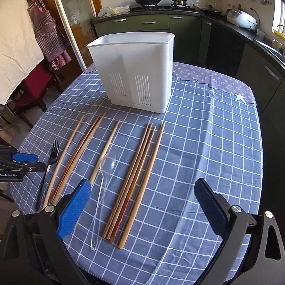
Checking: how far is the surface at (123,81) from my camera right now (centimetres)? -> Estimated at 21.9 centimetres.
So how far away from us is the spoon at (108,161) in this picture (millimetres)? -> The camera is 256 millimetres from the spoon at (108,161).
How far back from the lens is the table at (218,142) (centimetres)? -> 24.9 centimetres from the camera.
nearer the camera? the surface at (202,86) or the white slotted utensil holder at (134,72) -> The white slotted utensil holder at (134,72) is the nearer one.
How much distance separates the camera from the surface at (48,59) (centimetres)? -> It's about 83.8 centimetres away.
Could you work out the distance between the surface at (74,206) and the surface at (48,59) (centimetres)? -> That's roughly 138.0 centimetres.
